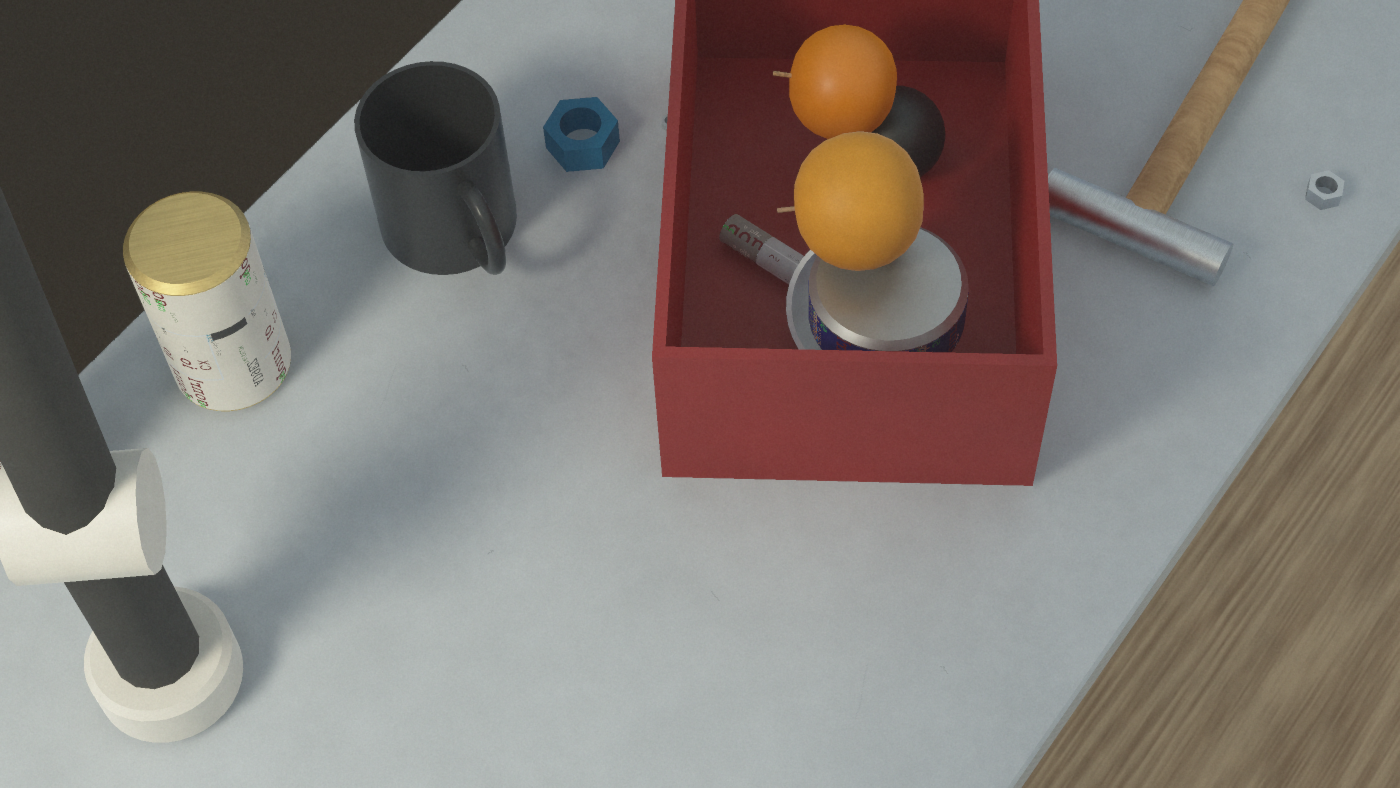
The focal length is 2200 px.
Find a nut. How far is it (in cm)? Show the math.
Location: (578, 119)
Opposite edges: (544, 137), (618, 130)
Size in the image = sqrt((618 - 544)**2 + (137 - 130)**2) = 74 px
Actual size ~ 4.4 cm
Distance from the camera = focal length * actual size / size in the image = 2200 * 4.4 / 74 = 130.8 cm
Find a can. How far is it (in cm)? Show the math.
Location: (208, 300)
Opposite edges: (152, 325), (266, 276)
Size in the image = sqrt((266 - 152)**2 + (325 - 276)**2) = 124 px
Actual size ~ 6.4 cm
Distance from the camera = focal length * actual size / size in the image = 2200 * 6.4 / 124 = 113.5 cm
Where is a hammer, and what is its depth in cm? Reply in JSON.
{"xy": [1173, 162], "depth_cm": 126.5}
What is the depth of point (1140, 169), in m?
1.29
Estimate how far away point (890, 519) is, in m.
1.18
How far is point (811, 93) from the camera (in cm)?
120.7
